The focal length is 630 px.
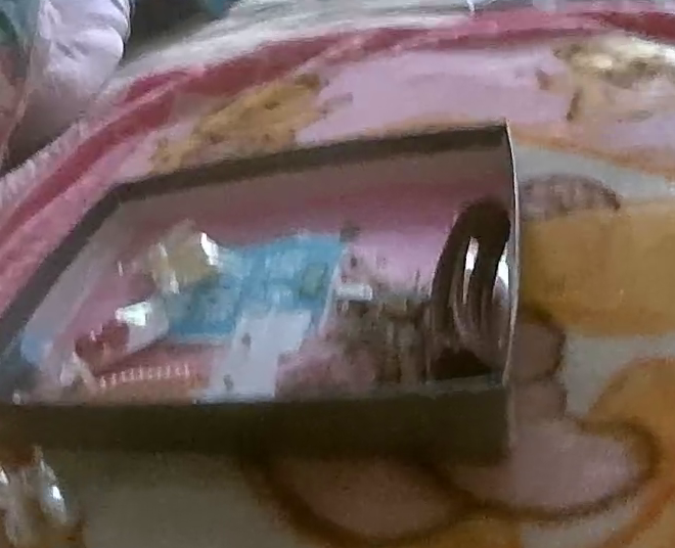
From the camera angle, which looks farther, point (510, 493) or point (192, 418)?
point (192, 418)

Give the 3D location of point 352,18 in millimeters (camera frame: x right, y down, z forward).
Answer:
(21, -393, 905)

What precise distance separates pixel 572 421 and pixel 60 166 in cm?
60.4

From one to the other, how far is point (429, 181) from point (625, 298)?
16.4 cm

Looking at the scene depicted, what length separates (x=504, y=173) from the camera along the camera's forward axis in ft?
1.253

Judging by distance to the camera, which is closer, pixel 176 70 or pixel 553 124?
pixel 553 124

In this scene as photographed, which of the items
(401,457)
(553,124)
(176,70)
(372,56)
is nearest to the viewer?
(401,457)

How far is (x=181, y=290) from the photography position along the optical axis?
372mm

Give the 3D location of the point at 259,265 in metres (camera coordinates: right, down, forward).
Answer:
(-0.047, -0.006, 0.374)

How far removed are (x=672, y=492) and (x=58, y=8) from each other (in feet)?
3.622

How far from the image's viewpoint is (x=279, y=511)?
0.759 feet

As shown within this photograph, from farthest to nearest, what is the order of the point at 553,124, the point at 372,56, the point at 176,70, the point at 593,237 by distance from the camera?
1. the point at 176,70
2. the point at 372,56
3. the point at 553,124
4. the point at 593,237

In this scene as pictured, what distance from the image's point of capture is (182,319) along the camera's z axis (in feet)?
1.157

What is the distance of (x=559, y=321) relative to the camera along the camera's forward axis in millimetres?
282

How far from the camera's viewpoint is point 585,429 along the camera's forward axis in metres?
0.228

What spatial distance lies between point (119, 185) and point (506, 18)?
0.456 metres

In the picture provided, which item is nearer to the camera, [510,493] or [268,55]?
[510,493]

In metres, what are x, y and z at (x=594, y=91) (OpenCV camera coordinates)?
(0.211, -0.160, 0.482)

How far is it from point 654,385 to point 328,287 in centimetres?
17.5

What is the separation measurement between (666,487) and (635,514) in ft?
0.055

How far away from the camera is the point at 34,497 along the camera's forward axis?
24.2cm

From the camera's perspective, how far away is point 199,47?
1042mm

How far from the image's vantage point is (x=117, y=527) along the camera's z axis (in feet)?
0.798
